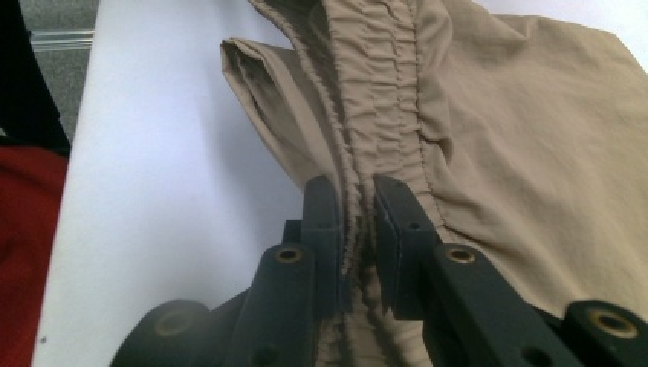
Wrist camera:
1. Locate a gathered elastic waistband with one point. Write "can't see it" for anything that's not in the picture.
x=382, y=84
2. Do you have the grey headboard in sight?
Nope.
